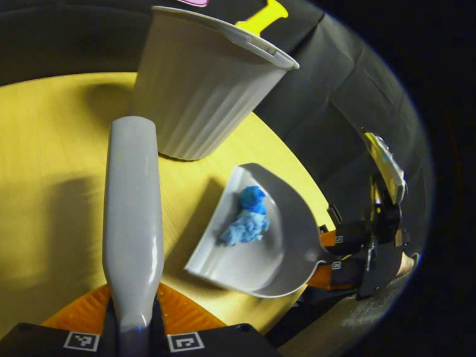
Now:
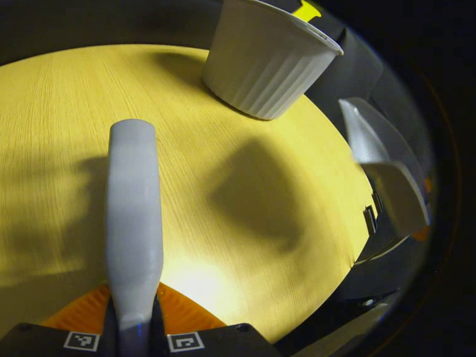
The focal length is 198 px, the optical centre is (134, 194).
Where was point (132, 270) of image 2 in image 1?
moved
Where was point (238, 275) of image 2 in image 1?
hidden
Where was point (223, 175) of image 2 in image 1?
hidden
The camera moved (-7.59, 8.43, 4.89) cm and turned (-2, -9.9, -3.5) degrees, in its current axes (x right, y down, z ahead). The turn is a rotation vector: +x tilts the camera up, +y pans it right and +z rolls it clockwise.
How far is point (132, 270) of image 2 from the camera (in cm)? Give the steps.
Match in image 1: it moved, so can't triangulate
Depth ≈ 9.6 cm
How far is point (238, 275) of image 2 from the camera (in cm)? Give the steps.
Match in image 1: hidden, so can't triangulate
Depth ≈ 17.0 cm
